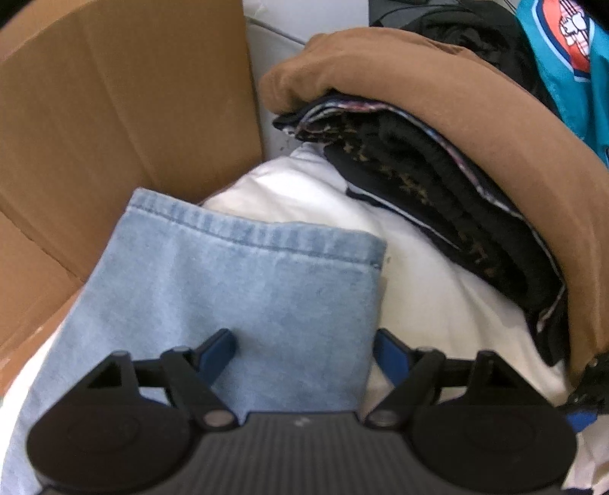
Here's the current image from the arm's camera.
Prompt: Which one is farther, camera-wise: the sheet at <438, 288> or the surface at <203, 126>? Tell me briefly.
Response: Looks like the surface at <203, 126>.

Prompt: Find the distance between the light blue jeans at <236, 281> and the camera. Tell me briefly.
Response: About 16.4cm from the camera.

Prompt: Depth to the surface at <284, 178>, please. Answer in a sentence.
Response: The surface at <284, 178> sits about 24.1cm away.

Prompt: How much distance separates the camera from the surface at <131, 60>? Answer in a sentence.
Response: The surface at <131, 60> sits about 12.0cm away.

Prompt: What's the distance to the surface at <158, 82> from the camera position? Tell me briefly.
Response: About 14.8cm.

